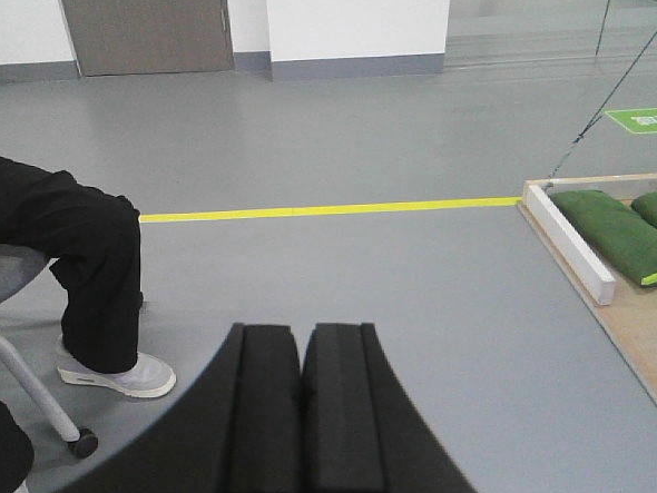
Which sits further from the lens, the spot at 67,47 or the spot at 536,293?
the spot at 67,47
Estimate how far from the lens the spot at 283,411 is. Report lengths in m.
0.10 m
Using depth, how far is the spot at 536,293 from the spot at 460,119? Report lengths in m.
1.22 m
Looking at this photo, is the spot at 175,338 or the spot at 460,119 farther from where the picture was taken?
the spot at 460,119
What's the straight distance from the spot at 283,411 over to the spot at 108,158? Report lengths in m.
2.41 m
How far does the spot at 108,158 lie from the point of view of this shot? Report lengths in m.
2.30 m
